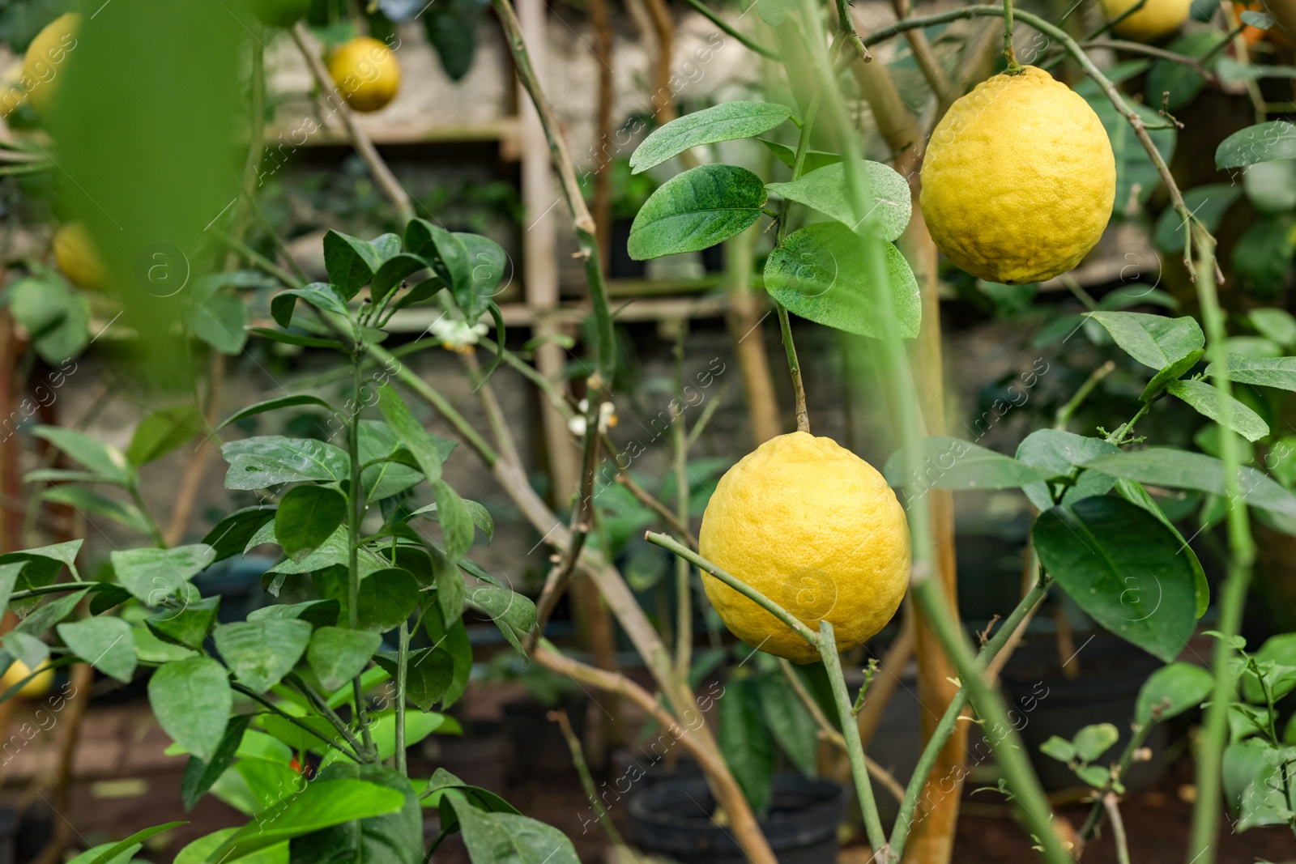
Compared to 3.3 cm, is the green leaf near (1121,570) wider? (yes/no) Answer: yes
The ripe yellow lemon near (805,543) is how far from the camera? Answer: The depth is 58.0 cm.
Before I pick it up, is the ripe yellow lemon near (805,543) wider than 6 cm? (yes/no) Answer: yes
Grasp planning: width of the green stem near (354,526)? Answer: Best guess: 0.5 cm.
